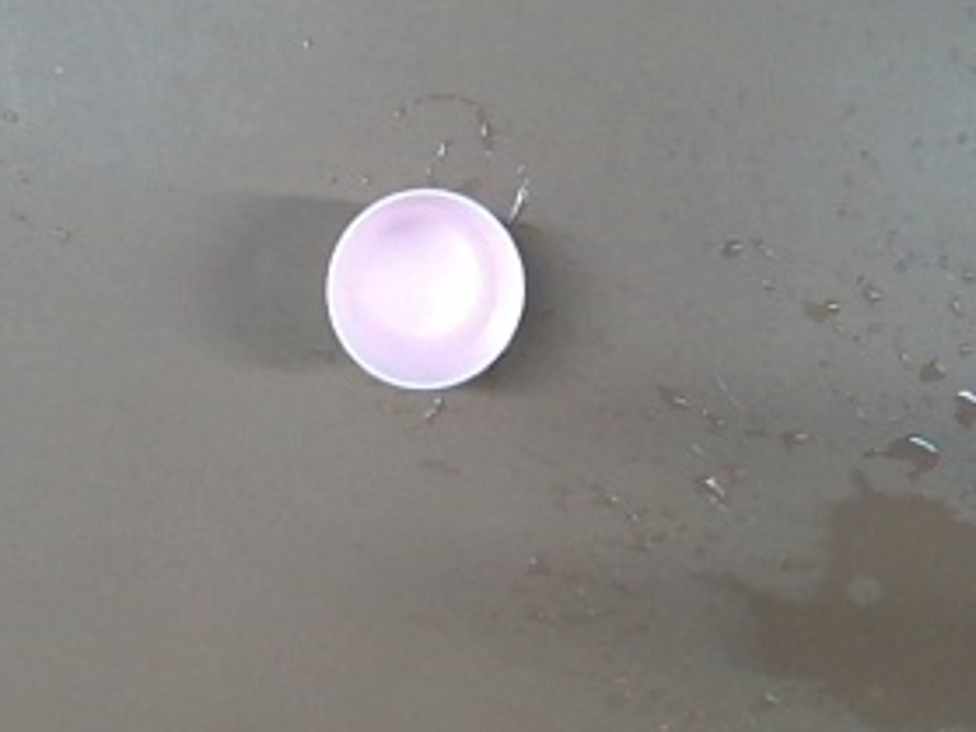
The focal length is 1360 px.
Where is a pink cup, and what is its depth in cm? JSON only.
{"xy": [425, 274], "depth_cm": 57.3}
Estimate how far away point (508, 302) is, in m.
0.550
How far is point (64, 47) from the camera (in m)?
0.591
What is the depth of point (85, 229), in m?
0.605
